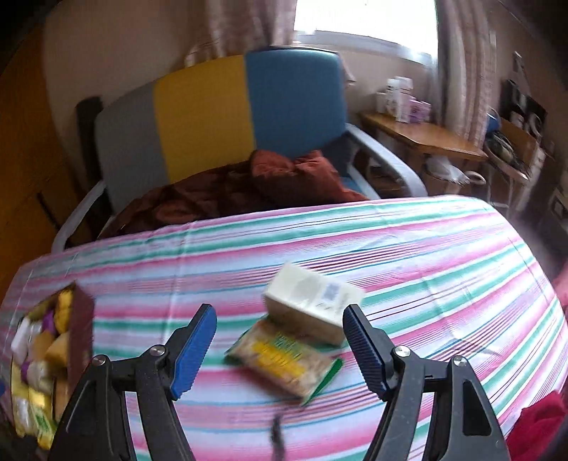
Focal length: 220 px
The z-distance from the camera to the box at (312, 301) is eight inches.
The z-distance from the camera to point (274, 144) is thirty inches.
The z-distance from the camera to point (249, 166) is twenty-four inches.
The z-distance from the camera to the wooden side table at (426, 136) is twenty-six inches.
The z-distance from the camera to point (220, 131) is twenty-eight inches.
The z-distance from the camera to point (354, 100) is thirty-six inches.
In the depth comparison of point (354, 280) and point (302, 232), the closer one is point (354, 280).
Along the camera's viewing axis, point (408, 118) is thirty-one inches out.
